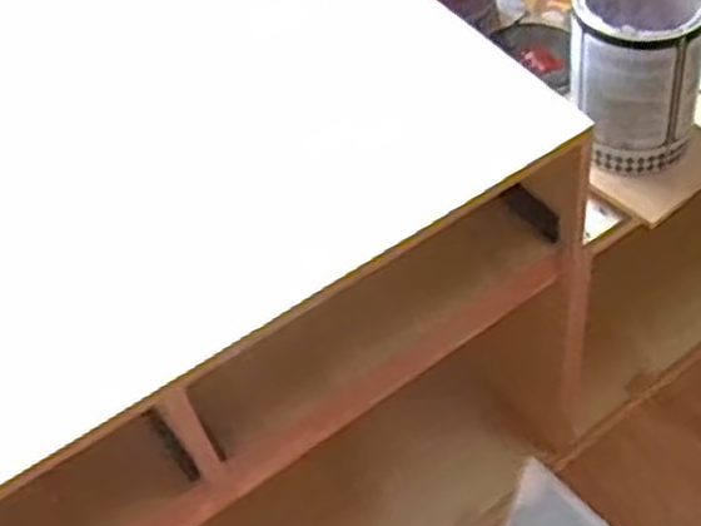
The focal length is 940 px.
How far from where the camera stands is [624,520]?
61.84 inches

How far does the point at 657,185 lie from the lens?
1148mm

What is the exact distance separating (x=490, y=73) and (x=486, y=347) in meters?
0.641

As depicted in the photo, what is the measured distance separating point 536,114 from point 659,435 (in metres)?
0.797

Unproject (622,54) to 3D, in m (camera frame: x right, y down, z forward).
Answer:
(0.313, -0.241, 1.056)

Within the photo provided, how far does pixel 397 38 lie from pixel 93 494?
0.623 meters

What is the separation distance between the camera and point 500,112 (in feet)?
3.564

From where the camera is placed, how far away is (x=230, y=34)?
1279 millimetres

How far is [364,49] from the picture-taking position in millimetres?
1198

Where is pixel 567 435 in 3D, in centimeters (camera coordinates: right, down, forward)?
(37.2, 29.6, 155.9)

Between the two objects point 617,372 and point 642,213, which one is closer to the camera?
point 642,213

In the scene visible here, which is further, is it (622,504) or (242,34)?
(622,504)

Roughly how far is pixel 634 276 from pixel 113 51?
2.974 ft

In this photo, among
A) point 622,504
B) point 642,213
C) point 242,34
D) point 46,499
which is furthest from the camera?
point 622,504

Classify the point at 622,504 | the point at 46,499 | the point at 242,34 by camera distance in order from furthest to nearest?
1. the point at 622,504
2. the point at 242,34
3. the point at 46,499

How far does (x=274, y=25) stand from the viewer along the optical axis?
1.259 m

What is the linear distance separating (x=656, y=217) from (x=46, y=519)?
2.458ft

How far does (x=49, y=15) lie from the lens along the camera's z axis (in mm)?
1316

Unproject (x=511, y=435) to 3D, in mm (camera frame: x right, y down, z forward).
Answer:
(287, 308, 1641)

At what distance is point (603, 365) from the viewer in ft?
5.190

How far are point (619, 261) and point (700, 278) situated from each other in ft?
0.607

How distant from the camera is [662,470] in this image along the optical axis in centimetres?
156.5

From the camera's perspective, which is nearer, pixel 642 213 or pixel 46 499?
pixel 46 499
